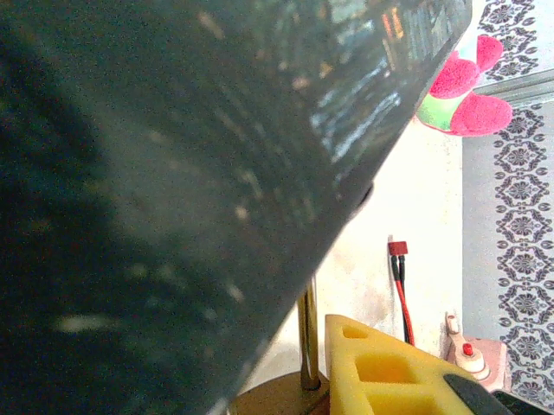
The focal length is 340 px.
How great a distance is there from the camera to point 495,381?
1.114 feet

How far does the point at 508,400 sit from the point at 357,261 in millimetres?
104

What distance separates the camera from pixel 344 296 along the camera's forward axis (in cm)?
20.9

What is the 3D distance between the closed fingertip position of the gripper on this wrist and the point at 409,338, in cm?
20.8

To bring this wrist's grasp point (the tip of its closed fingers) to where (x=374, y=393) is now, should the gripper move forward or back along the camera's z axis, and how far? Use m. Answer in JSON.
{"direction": "back", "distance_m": 0.036}

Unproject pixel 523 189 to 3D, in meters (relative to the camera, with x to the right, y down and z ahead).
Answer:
(0.406, -0.033, 0.542)

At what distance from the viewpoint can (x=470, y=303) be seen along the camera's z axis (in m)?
0.532

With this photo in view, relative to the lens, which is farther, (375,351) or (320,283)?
(320,283)

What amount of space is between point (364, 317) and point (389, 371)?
167 millimetres

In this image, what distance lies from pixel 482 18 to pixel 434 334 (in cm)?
44.3

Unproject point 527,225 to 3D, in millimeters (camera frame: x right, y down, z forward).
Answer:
(398, 23, 522)

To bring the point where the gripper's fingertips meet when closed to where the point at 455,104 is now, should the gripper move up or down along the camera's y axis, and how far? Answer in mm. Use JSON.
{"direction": "up", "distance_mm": 123}

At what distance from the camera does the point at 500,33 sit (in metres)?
0.500

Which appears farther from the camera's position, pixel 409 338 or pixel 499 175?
pixel 499 175

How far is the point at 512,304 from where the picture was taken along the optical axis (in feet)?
1.640

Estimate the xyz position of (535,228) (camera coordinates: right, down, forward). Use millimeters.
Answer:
(404, 28, 514)

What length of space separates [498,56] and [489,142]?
0.335 meters

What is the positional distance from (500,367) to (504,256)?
233 mm

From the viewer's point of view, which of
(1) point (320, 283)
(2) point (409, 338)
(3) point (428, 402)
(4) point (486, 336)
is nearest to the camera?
(3) point (428, 402)

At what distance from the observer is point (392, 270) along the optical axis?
0.876ft

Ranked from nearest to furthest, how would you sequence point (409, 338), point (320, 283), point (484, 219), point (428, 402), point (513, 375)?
point (428, 402)
point (320, 283)
point (409, 338)
point (513, 375)
point (484, 219)

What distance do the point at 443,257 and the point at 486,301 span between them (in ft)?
0.613

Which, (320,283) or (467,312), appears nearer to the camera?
(320,283)

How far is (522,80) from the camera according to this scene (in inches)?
22.41

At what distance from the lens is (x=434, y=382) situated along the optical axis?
2.37 inches

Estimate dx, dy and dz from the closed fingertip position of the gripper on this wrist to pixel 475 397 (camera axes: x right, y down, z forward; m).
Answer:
(0.033, -0.003, -0.037)

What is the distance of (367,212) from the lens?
0.799ft
